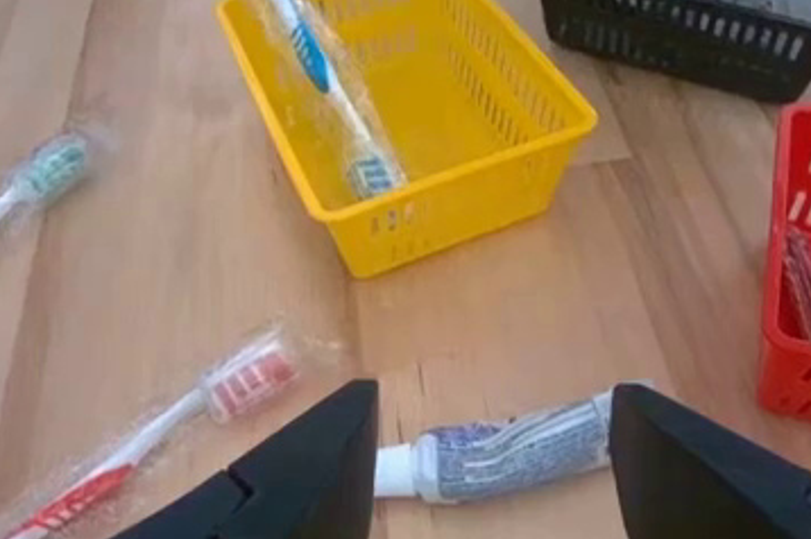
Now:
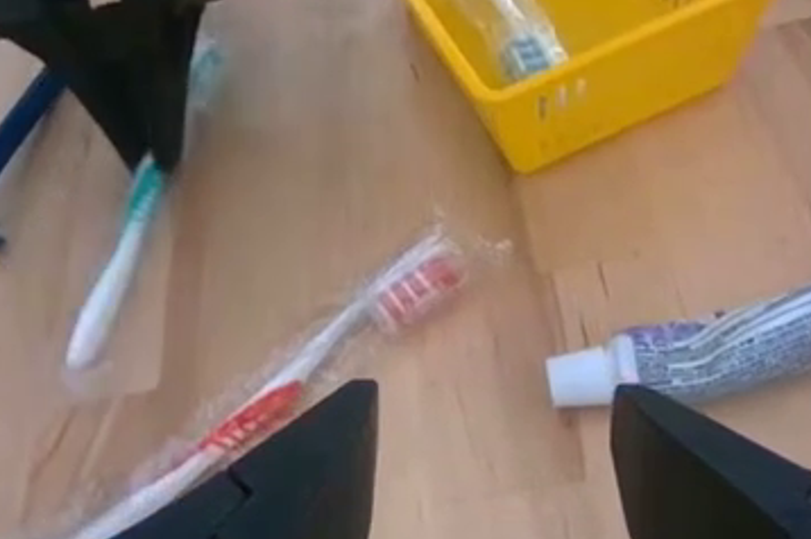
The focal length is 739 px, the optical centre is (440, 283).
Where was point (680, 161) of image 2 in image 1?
[499, 278]
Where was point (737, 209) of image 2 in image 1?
[542, 324]
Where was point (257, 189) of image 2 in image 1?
[110, 274]
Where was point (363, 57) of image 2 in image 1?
[228, 157]
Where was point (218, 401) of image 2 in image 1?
[46, 483]
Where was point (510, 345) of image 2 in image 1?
hidden
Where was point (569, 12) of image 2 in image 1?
[418, 134]
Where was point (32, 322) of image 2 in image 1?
out of view
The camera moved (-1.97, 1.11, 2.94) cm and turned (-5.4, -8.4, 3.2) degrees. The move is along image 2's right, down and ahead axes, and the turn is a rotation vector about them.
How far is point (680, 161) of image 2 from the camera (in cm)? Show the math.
In image 1: (499, 278)
Lens distortion: small
Without the rotation = (499, 278) rotated by (5.4, 8.4, -3.2) degrees = (608, 201)
Disparity in x = 608 - 680 = -72 px
Pixels from centre = 608 - 440 = 168 px
Depth = (focal length * move right - pixels from centre * move ahead) / disparity = (739 * (-1.97) - 168 * 2.94) / (-72) = (-1455.83 - 493.92) / (-72) = -1949.75 / (-72) = 27.1 cm
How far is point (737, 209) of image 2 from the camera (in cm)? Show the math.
In image 1: (542, 324)
Lens distortion: small
Without the rotation = (542, 324) rotated by (5.4, 8.4, -3.2) degrees = (656, 245)
Disparity in x = 656 - 737 = -81 px
Pixels from centre = 656 - 440 = 216 px
Depth = (focal length * move right - pixels from centre * move ahead) / disparity = (739 * (-1.97) - 216 * 2.94) / (-81) = (-1455.83 - 635.04) / (-81) = -2090.87 / (-81) = 25.8 cm
